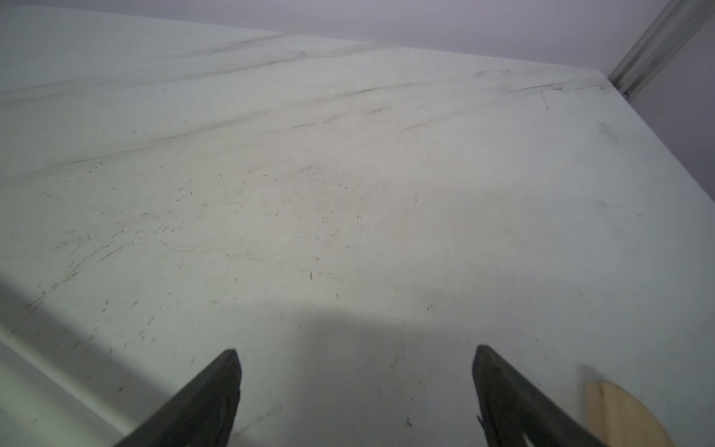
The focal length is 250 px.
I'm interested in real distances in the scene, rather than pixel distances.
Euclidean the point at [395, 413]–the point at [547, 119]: 308 millimeters.
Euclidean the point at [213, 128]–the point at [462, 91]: 270 millimeters.
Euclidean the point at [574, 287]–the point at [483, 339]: 77 millimeters.
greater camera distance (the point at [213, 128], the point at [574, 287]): The point at [213, 128].
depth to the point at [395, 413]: 122 millimeters.
